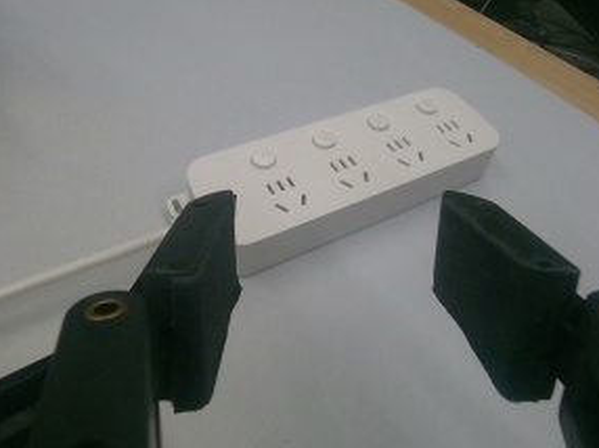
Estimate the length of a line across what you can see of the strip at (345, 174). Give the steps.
True size: about 7.2 cm
Edges: (323, 121), (366, 224)
Apparent size = sqrt((366 - 323)^2 + (224 - 121)^2) = 112 px
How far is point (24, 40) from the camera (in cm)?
37.5
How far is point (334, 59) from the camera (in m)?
0.40
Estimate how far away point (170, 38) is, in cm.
39.8
